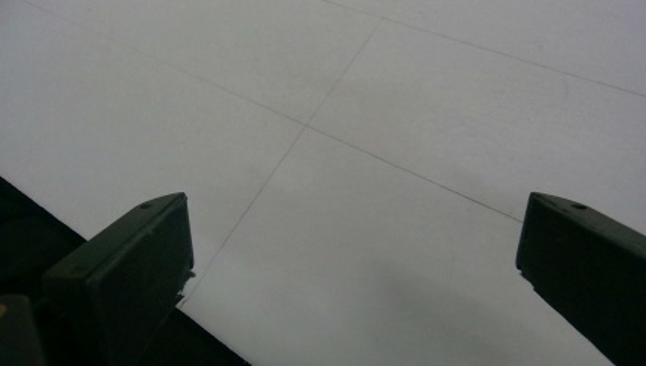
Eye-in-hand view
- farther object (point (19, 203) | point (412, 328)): Point (19, 203).
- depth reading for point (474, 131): 16.9cm.
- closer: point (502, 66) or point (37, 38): Point (502, 66).
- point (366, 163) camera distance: 16.9cm.
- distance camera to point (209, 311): 14.7cm.
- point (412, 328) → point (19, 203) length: 21.6cm.
